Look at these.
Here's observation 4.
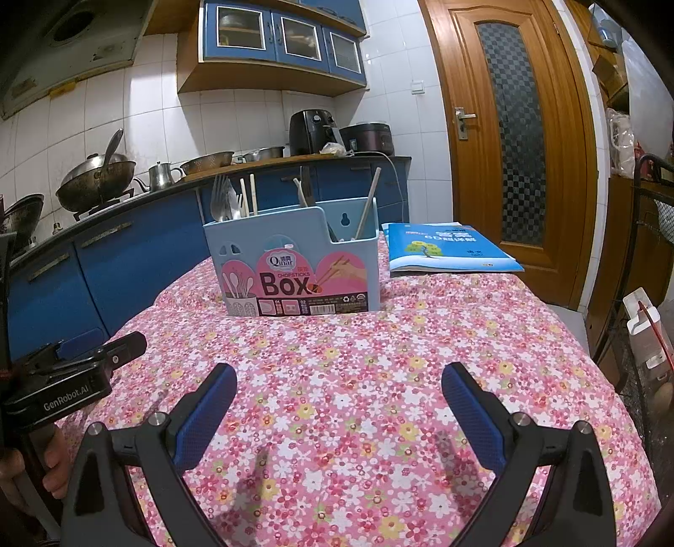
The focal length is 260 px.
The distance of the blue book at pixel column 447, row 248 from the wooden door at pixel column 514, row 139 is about 109.8 centimetres.
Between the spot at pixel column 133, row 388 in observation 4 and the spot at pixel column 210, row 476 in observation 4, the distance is 14.0 centimetres.
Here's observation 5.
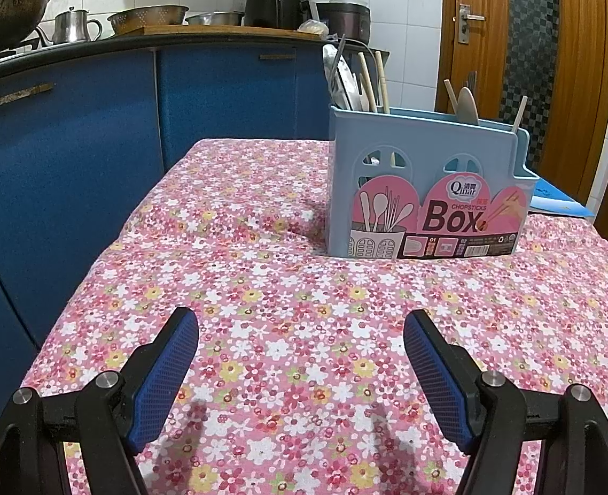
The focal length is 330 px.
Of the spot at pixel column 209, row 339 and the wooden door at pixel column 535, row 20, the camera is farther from the wooden door at pixel column 535, row 20.
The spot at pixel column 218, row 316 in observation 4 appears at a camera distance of 29.4 centimetres.
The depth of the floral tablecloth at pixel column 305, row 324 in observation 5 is 19.0 centimetres.
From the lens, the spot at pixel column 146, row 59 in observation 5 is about 45.2 centimetres away.
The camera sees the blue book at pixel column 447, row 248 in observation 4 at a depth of 38.3 centimetres.
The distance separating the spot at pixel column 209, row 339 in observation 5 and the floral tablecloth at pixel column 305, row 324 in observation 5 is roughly 5.6 centimetres.
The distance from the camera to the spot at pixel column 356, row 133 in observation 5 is 21.1 centimetres.
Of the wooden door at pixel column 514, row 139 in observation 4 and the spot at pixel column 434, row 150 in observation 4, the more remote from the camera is the spot at pixel column 434, row 150 in observation 4.
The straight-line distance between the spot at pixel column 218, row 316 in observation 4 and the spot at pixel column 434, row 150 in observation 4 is 145.6 centimetres.
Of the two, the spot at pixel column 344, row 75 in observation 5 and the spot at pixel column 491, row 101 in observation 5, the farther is the spot at pixel column 491, row 101 in observation 5.
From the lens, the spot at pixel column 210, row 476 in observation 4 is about 11.2 centimetres away.
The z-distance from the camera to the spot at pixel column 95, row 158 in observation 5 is 44.5 centimetres.
